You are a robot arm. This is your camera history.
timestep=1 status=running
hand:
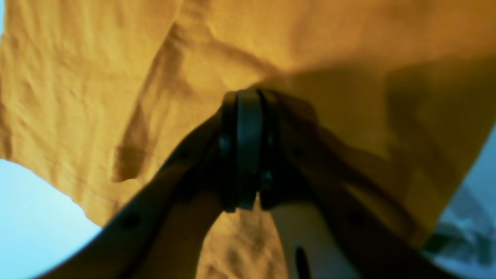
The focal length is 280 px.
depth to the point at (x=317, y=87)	107 millimeters
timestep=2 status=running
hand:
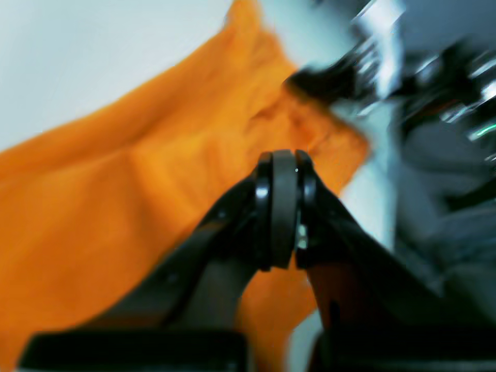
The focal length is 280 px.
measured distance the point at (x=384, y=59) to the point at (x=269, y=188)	287 millimeters
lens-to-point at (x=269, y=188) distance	95 millimeters
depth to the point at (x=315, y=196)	91 millimeters
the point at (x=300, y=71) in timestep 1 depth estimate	107 millimeters
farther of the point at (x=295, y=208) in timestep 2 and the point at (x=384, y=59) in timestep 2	the point at (x=384, y=59) in timestep 2
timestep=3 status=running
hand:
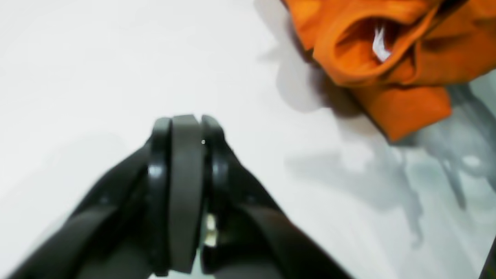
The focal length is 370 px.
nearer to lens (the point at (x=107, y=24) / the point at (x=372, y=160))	the point at (x=107, y=24)
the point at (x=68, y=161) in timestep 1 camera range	170 millimeters
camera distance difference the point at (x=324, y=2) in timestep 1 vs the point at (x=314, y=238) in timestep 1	25 millimeters
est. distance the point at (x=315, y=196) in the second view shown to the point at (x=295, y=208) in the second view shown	8 millimeters
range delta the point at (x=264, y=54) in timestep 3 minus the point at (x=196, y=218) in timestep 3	108 millimeters
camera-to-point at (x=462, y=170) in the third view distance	279 millimeters
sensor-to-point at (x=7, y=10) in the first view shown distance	148 millimeters
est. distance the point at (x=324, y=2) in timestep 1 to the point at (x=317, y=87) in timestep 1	30 millimeters
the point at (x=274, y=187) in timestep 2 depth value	93 millimeters
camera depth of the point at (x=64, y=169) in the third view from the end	173 millimeters
